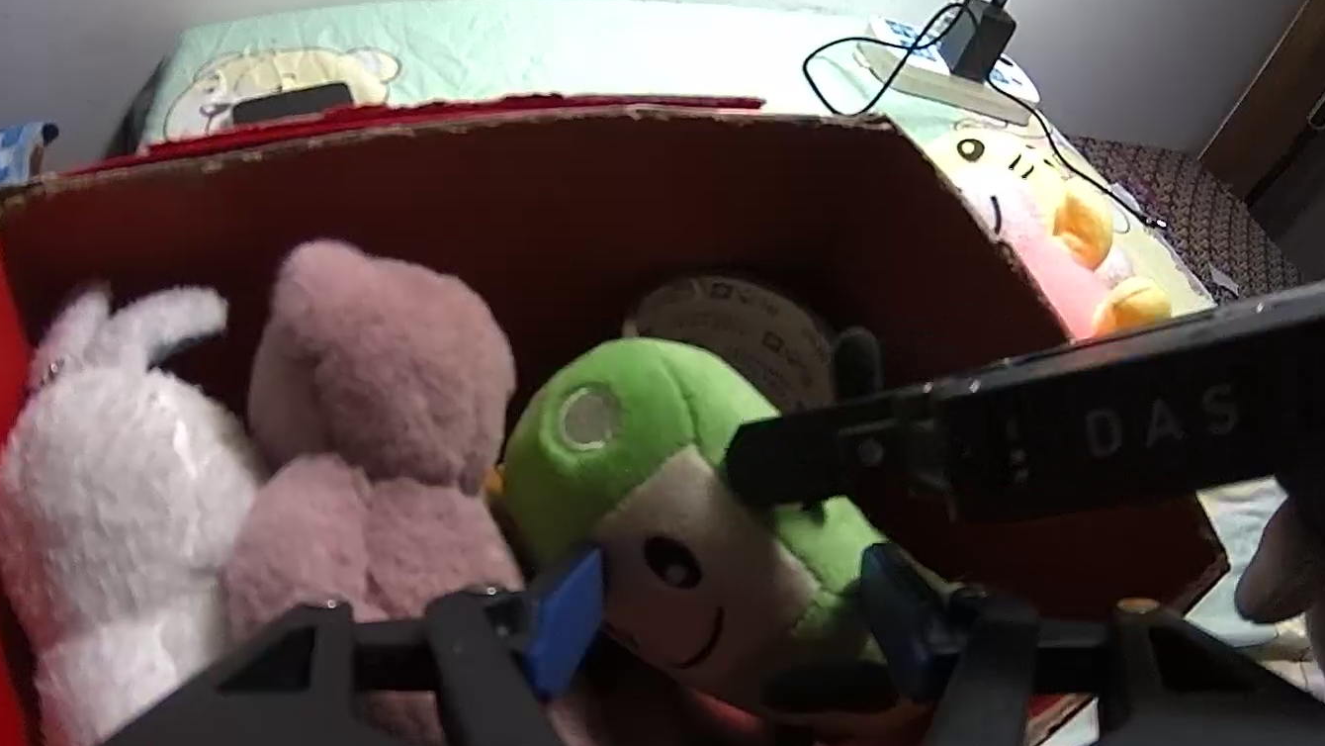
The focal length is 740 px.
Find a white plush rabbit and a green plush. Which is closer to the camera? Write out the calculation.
White plush rabbit: pixel (126, 481), depth ≈ 10.1 cm
Green plush: pixel (725, 593), depth ≈ 15.1 cm
Compare the depths: 10.1 < 15.1
Answer: white plush rabbit
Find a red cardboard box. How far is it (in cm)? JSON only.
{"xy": [566, 213], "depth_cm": 22.1}
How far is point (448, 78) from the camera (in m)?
0.416
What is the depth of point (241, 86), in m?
0.350
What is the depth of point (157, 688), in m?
0.090
